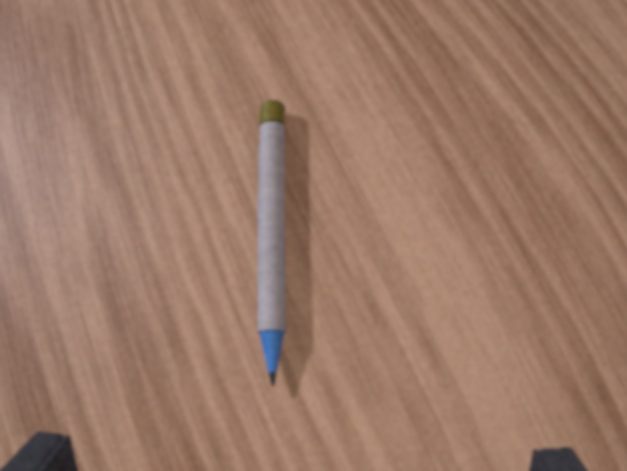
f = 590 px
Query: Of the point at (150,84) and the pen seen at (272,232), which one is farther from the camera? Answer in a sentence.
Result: The point at (150,84) is further away.
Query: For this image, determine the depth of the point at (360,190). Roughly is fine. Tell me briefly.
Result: Looks like 20 cm.
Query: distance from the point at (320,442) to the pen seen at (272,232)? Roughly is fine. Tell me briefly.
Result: Approximately 7 cm.
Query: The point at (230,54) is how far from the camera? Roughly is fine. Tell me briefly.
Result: Close to 23 cm.
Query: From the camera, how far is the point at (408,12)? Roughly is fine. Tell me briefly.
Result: 23 cm from the camera.
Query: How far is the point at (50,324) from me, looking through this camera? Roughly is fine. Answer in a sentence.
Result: It's roughly 20 cm from the lens.
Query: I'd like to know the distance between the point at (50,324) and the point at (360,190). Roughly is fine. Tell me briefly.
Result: roughly 12 cm
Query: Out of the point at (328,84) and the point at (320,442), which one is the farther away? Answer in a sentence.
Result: The farther one is the point at (328,84).
